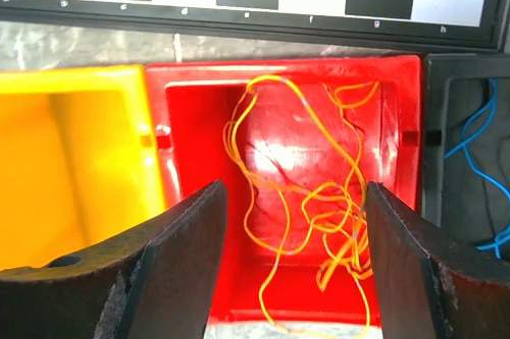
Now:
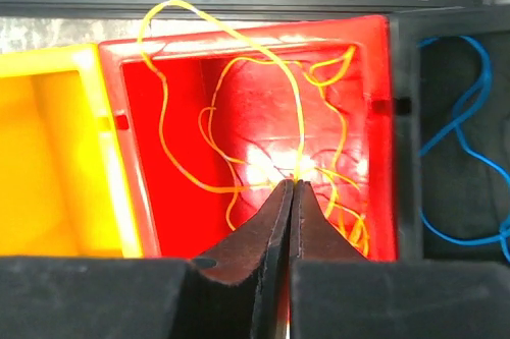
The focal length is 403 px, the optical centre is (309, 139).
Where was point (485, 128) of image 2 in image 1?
[487, 148]
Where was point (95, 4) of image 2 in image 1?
[123, 16]
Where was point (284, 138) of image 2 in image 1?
[300, 151]
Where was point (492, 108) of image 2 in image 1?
[495, 130]
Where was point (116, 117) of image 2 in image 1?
[158, 136]
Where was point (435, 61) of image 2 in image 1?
hidden
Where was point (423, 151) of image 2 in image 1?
hidden
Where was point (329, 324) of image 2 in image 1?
on the gripper
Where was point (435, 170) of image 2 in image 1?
hidden
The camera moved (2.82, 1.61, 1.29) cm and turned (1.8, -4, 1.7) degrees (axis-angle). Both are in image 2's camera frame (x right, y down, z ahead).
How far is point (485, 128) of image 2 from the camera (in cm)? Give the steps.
Same point in image 1: (487, 148)
Lens distortion: small
Corrected for the turn = (487, 148) rotated by (-1.8, 4, -1.7) degrees = (522, 155)
Shift in x = 522 − 485 = 37 px
Pixels from centre = 522 − 309 = 213 px
Depth = (focal length × move right − pixels from centre × move ahead) / shift = (403 × 2.82 − 213 × 1.29) / 37 = (1136.46 − 274.77) / 37 = 861.69 / 37 = 23.3 cm
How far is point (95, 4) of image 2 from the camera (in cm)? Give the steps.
Same point in image 1: (123, 16)
Lens distortion: small
Corrected for the turn = (123, 16) rotated by (-1.8, 4, -1.7) degrees = (154, 38)
Shift in x = 154 − 95 = 59 px
Pixels from centre = 154 − 309 = -155 px
Depth = (focal length × move right − pixels from centre × move ahead) / shift = (403 × 2.82 − (-155) × 1.29) / 59 = (1136.46 − (-199.95)) / 59 = 1336.41 / 59 = 22.7 cm
